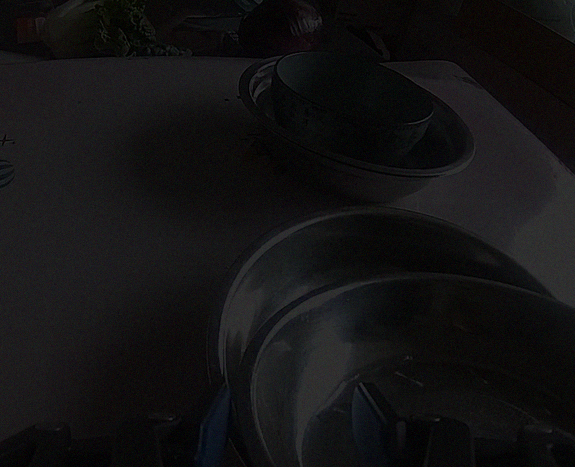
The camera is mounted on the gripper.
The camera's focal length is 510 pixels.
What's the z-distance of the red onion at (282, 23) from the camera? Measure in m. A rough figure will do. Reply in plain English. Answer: It's 0.57 metres away.
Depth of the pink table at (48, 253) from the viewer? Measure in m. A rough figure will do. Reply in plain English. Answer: Depth: 0.26 metres.
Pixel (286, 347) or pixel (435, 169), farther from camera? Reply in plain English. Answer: It's pixel (435, 169).
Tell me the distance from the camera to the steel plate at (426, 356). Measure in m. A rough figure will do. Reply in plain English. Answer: Estimated at 0.20 metres.
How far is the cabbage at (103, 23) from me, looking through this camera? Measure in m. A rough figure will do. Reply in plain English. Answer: Roughly 0.49 metres.
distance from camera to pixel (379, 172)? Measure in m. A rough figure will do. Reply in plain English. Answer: Somewhere near 0.29 metres.
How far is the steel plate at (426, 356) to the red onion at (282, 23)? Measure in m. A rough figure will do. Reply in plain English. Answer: Around 0.48 metres.
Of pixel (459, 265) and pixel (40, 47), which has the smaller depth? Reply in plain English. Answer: Looks like pixel (459, 265).
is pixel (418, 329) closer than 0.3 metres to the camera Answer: Yes
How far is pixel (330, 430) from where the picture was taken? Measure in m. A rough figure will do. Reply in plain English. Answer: I'd estimate 0.16 metres.
